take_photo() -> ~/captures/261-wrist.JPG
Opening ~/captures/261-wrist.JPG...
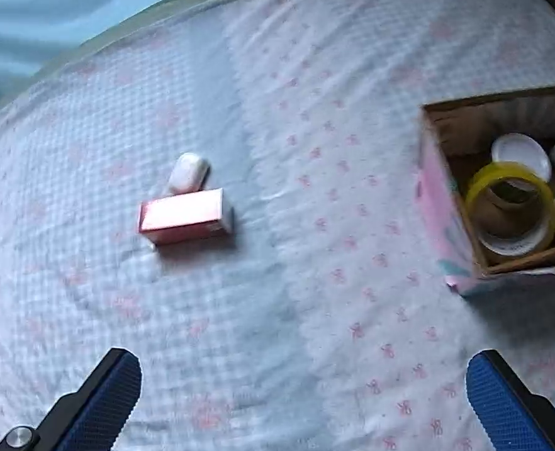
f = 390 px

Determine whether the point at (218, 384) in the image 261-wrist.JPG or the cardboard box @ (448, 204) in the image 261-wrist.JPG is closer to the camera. the cardboard box @ (448, 204) in the image 261-wrist.JPG
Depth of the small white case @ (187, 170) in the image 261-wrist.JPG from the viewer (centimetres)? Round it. 47 centimeters
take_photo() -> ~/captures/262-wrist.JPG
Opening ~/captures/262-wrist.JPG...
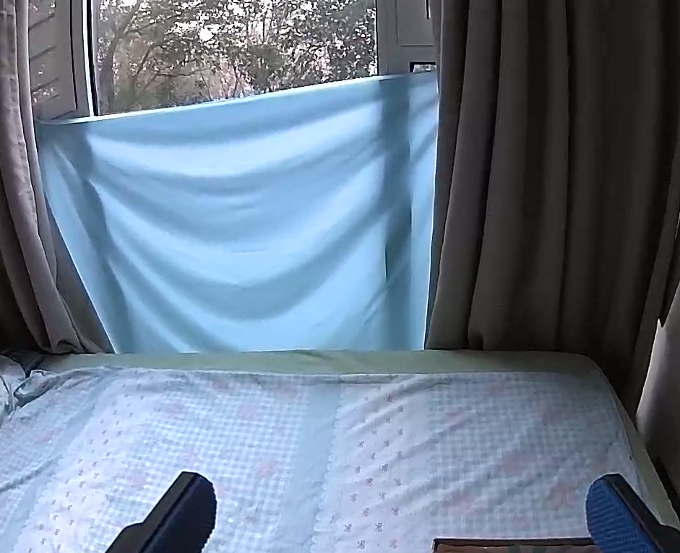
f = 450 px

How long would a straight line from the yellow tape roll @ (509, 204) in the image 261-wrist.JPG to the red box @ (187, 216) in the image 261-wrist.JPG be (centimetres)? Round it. 35 centimeters
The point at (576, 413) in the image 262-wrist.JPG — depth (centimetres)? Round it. 74 centimeters
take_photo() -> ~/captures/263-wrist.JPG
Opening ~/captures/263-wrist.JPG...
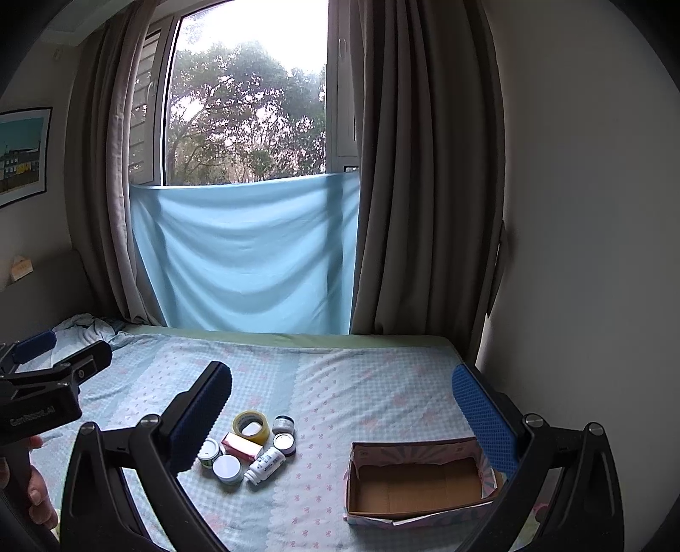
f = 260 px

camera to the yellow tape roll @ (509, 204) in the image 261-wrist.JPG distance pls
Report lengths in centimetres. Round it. 36 centimeters
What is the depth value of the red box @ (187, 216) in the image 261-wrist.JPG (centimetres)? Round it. 42 centimeters
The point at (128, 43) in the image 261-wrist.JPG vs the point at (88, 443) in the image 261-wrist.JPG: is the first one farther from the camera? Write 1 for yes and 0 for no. 1
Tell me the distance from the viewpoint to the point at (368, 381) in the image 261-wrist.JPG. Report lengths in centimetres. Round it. 34 centimeters
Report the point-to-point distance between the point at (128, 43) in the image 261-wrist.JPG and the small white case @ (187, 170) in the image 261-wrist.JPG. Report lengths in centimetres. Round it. 36 centimeters
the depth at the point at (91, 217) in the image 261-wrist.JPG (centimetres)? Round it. 50 centimeters
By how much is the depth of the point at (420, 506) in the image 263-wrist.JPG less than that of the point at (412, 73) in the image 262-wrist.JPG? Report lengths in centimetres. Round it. 58 centimeters
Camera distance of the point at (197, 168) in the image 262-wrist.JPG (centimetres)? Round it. 113 centimeters
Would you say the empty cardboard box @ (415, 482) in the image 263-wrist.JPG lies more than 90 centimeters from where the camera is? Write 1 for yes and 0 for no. 0
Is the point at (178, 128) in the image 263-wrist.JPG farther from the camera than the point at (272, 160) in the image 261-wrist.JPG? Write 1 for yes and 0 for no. 1
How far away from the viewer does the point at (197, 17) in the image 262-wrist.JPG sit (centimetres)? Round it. 102 centimeters
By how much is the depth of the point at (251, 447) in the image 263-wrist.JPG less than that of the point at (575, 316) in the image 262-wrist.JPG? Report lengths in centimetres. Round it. 43 centimeters
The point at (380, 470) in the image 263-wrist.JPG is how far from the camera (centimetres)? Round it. 49 centimeters
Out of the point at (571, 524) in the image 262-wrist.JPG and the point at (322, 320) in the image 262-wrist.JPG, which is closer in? the point at (571, 524) in the image 262-wrist.JPG
